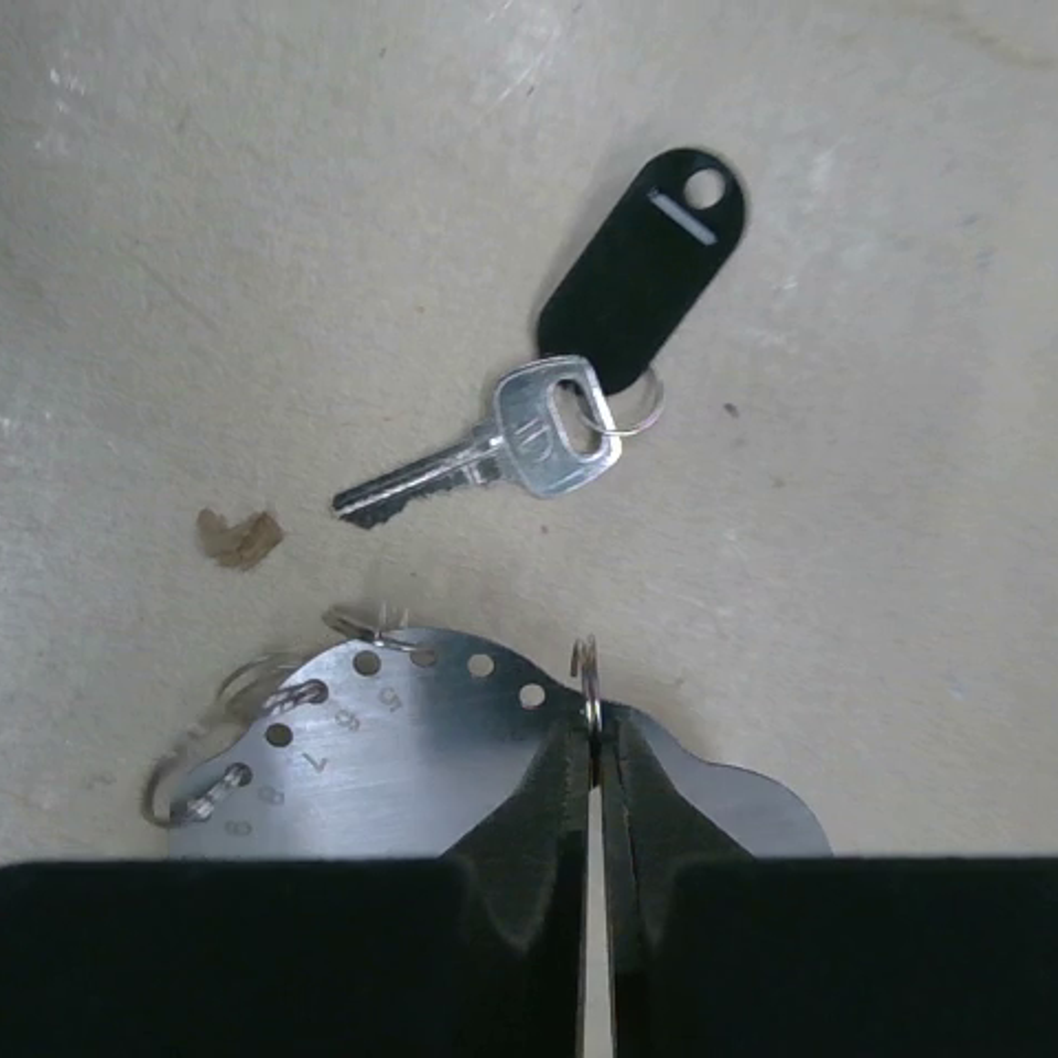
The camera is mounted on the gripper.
Does the black tag need to move down or up in the image so that it reaches the silver key?
a. down
b. up
Answer: a. down
If the gripper fingers can only open to 5 cm, is the black tag too wide to fit between them?
a. Yes
b. No
Answer: b. No
